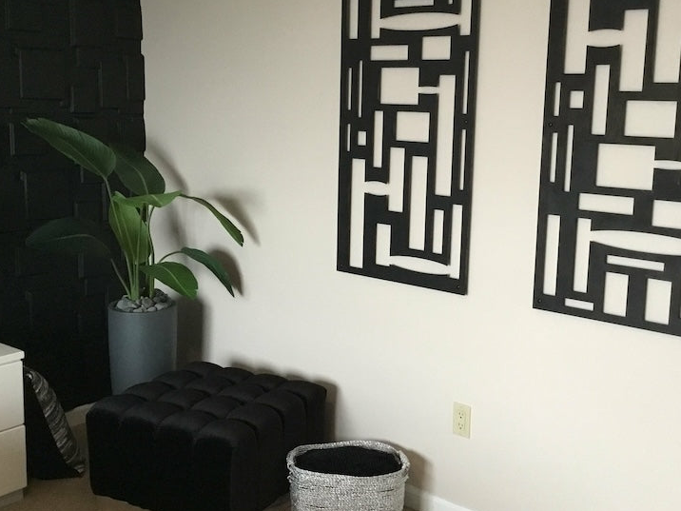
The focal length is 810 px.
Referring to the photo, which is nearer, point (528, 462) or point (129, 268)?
point (528, 462)

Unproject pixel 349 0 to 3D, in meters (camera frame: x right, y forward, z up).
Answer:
(0.03, 2.65, 0.84)

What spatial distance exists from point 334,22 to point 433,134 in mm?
557

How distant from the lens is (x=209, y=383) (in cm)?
283

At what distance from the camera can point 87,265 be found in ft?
10.7

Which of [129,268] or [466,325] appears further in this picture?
[129,268]

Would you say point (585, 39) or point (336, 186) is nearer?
point (585, 39)

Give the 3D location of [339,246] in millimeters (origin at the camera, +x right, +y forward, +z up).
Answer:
(-4, 2806, 30)

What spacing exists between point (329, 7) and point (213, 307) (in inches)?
50.6

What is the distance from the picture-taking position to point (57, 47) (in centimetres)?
305

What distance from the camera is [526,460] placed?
2.48m

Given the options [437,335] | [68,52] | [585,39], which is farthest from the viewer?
[68,52]

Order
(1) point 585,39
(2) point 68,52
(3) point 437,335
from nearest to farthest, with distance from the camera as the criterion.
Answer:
1. (1) point 585,39
2. (3) point 437,335
3. (2) point 68,52

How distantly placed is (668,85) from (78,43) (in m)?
2.16

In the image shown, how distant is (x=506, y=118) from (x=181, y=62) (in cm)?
146

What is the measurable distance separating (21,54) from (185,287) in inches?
40.6

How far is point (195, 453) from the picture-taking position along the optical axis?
8.10 feet

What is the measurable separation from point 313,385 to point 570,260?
40.3 inches

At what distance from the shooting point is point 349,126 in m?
2.71

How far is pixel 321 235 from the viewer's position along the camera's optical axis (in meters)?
2.87

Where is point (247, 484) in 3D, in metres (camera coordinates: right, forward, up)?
(-0.28, 2.51, -0.70)

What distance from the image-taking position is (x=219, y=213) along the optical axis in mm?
2861

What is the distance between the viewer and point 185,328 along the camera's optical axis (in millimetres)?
3435
